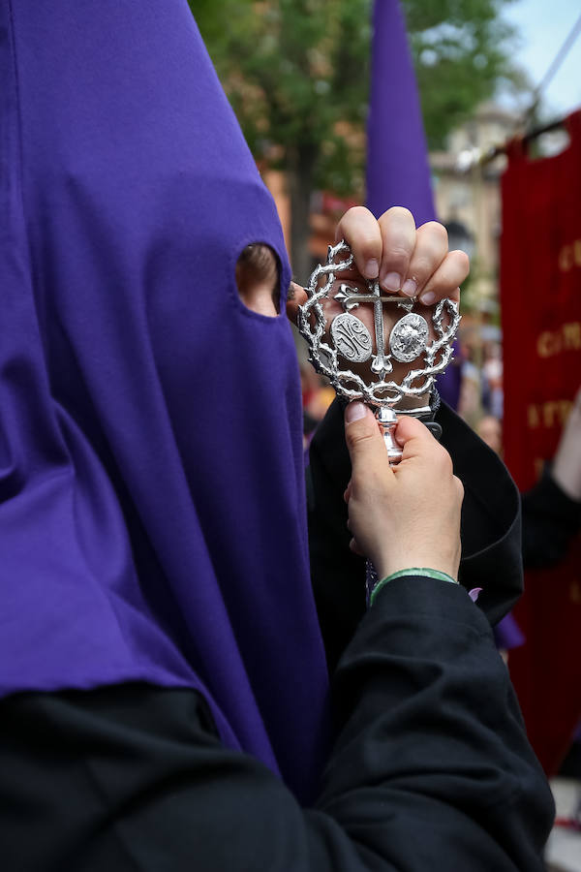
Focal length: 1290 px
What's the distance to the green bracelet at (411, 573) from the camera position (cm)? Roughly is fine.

76 cm

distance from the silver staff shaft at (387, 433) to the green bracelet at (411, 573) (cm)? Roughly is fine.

11 cm

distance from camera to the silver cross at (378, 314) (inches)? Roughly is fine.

34 in

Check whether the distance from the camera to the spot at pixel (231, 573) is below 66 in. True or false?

true

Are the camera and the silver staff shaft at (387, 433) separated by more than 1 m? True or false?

false

